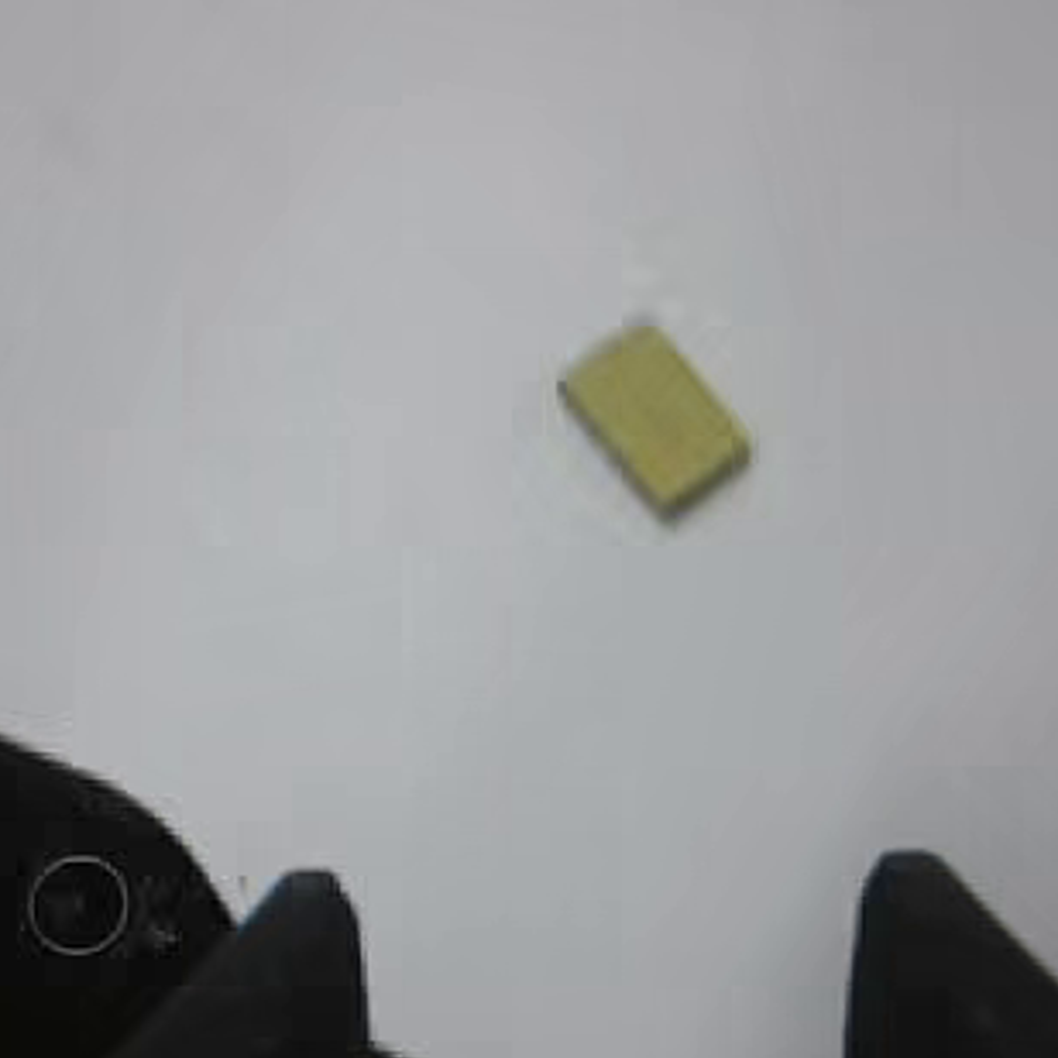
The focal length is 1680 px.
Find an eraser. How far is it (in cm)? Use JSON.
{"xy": [657, 424], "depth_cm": 30.0}
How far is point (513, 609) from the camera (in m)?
0.309
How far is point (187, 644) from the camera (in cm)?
30.9
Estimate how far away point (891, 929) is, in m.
0.108
